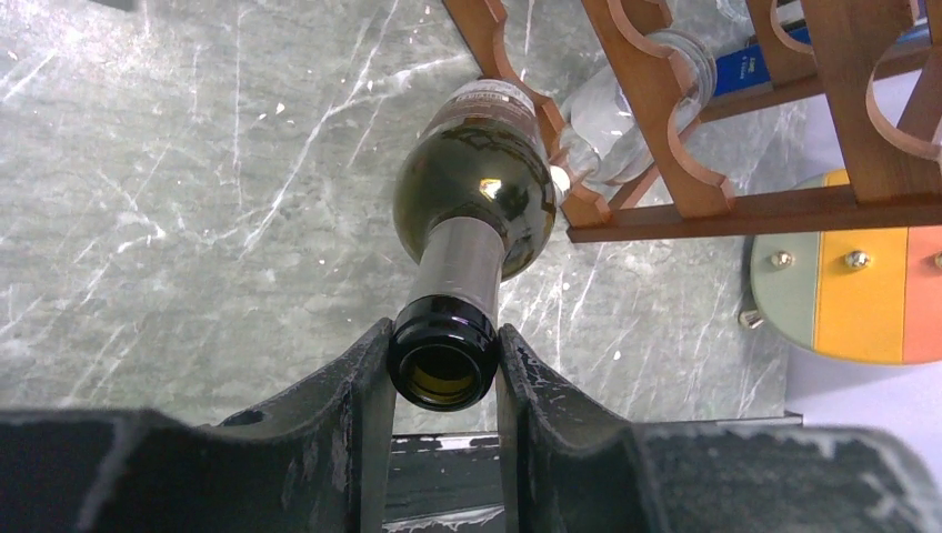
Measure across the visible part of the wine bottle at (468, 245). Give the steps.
True span ≈ 6.0 cm
Opposite edges: (395, 216), (525, 268)
Span in the image = √((525 - 395)² + (268 - 216)²) = 140 px
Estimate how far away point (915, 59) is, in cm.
37.3
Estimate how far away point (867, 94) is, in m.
0.237
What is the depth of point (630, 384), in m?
0.516
